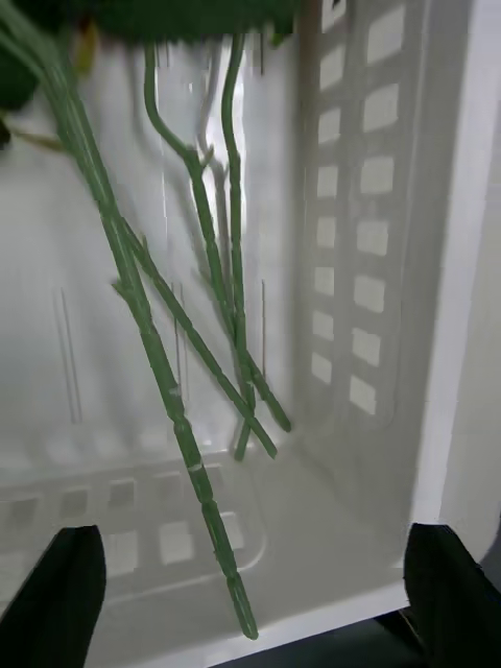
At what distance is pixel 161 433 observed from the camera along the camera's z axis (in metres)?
0.24

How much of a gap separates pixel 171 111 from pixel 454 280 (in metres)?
0.15

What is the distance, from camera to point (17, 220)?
19.2cm

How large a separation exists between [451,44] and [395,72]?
2.6 centimetres

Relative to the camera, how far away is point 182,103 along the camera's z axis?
197mm

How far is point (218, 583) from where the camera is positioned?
17.8 cm

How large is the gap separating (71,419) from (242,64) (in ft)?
0.67

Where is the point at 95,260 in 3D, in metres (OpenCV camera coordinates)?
(-0.075, -0.038, 0.206)

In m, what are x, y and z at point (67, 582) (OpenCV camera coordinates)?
(-0.037, 0.052, 0.084)

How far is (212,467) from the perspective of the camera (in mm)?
247

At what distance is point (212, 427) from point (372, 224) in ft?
0.48

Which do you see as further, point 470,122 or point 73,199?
point 73,199

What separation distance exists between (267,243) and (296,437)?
12.3 centimetres

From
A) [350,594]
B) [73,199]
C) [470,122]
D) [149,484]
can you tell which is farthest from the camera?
[149,484]

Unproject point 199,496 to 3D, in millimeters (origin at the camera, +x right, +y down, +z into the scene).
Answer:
(-25, 89, 225)

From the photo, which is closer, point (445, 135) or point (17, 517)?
point (445, 135)

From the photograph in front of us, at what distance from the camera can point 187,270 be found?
0.22 meters

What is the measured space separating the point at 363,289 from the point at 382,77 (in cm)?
8.6

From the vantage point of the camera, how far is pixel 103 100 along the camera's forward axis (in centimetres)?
18.8

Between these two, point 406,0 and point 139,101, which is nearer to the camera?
point 406,0

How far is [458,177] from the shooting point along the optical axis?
0.14m

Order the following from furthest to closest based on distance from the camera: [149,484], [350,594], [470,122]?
[149,484], [350,594], [470,122]

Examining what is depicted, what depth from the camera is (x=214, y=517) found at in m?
0.21
